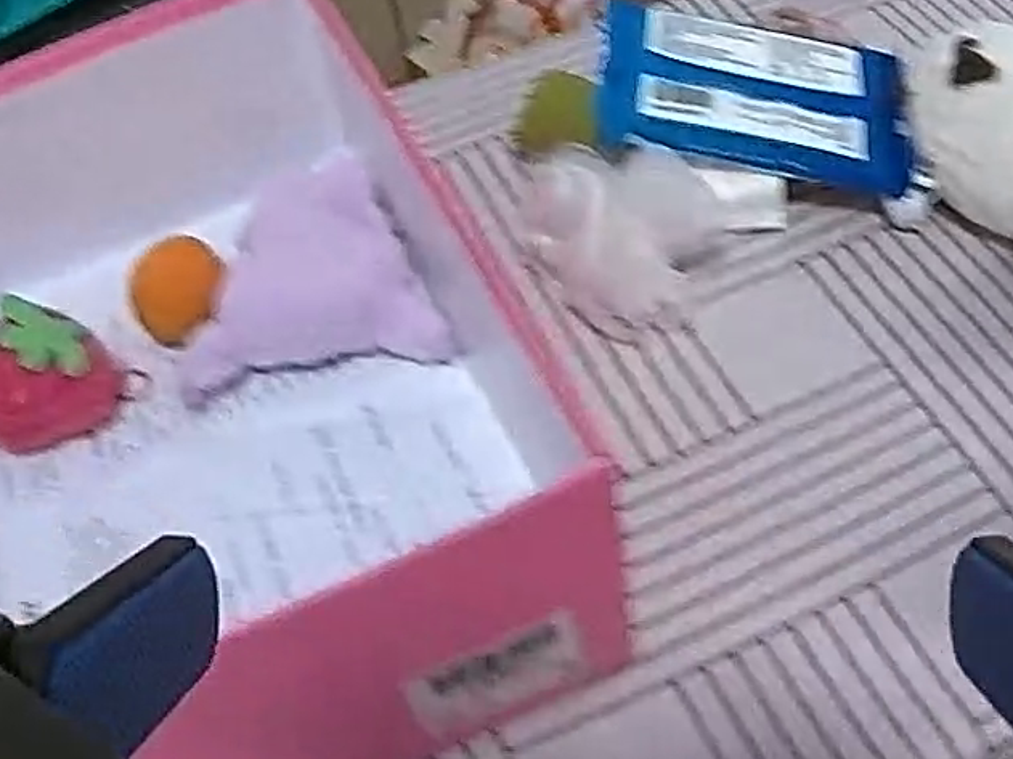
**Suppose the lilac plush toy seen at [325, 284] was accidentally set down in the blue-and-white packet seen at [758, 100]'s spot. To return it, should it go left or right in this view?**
Left.

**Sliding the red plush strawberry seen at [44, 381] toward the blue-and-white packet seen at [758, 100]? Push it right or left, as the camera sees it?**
Right.

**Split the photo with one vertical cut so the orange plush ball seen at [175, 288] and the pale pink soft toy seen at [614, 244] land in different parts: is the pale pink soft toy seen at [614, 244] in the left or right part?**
Right.

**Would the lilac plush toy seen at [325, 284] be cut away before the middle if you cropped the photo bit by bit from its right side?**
No.

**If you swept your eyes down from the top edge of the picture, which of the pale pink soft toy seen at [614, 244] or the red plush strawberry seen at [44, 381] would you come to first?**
The pale pink soft toy.

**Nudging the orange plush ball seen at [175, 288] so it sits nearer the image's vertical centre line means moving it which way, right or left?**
Right.

